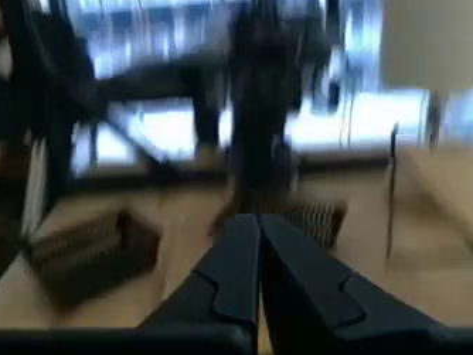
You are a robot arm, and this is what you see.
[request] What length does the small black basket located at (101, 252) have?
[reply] 5.9 in.
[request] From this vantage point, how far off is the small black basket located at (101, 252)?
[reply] 22.6 in.
